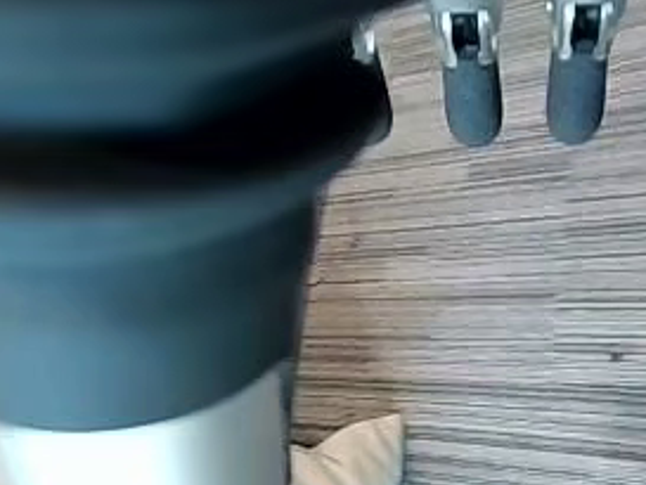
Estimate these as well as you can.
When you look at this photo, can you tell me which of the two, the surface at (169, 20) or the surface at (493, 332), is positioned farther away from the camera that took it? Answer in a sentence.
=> The surface at (493, 332) is further away.
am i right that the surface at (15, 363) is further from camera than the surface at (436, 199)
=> no
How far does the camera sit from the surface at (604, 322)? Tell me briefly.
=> Depth: 26.1 inches.
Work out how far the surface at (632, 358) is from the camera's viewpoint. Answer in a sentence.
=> I'd say 25.1 inches.
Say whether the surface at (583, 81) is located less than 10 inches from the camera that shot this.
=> yes
